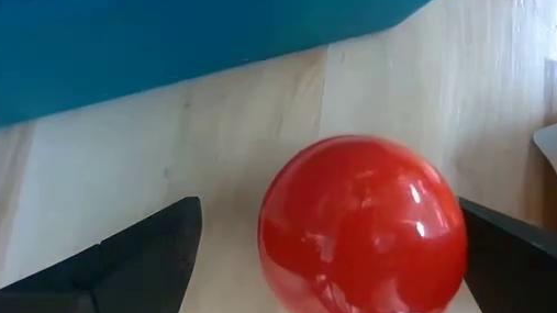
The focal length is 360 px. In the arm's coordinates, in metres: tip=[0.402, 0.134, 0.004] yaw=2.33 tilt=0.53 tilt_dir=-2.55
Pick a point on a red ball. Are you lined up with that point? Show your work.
Red ball: pixel (363, 235)
Spot straight below the gripper: (332, 213)
Offset right in the picture ≈ 0.001 m
Offset up in the picture ≈ -0.004 m
Picture right, in the arm's axes = (cos(yaw), sin(yaw)) = (cos(2.33), sin(2.33)) = (-0.688, 0.725)
Picture up, in the arm's axes = (-sin(yaw), cos(yaw)) = (-0.725, -0.688)
Move = offset right * picture right + offset up * picture up = 0.001 * (-0.688, 0.725) + (-0.004) * (-0.725, -0.688) = (0.002, 0.003) m
New position = tip + move = (0.402, 0.134) + (0.002, 0.003) = (0.404, 0.137) m
Distance to move = sqrt(0.002^2 + 0.003^2) = 0.004 m
Lined up (within 0.02 m)? 0.004 < 0.02, so yes
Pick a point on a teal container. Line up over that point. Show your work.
Teal container: pixel (82, 30)
Spot straight below the gripper: (332, 213)
Offset right in the picture ≈ -0.055 m
Offset up in the picture ≈ 0.034 m
Picture right, in the arm's axes = (cos(yaw), sin(yaw)) = (cos(2.33), sin(2.33)) = (-0.688, 0.725)
Picture up, in the arm's axes = (-sin(yaw), cos(yaw)) = (-0.725, -0.688)
Move = offset right * picture right + offset up * picture up = -0.055 * (-0.688, 0.725) + 0.034 * (-0.725, -0.688) = (0.013, -0.063) m
New position = tip + move = (0.402, 0.134) + (0.013, -0.063) = (0.415, 0.071) m
Distance to move = sqrt(0.013^2 + (-0.063)^2) = 0.064 m
Lined up already (within 0.02 m)? 0.064 >= 0.02, so no
